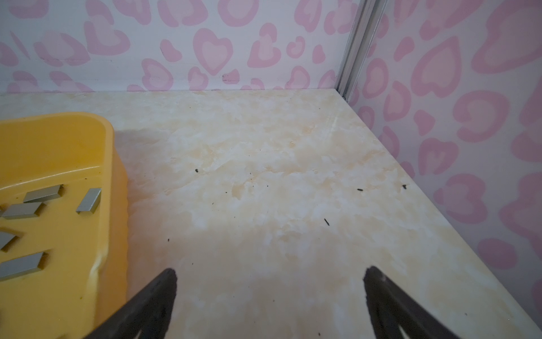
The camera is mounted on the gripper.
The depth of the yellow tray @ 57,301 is 142 mm.
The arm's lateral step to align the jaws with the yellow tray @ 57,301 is 158 mm to the left.
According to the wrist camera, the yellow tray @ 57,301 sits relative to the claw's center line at 60 mm down.
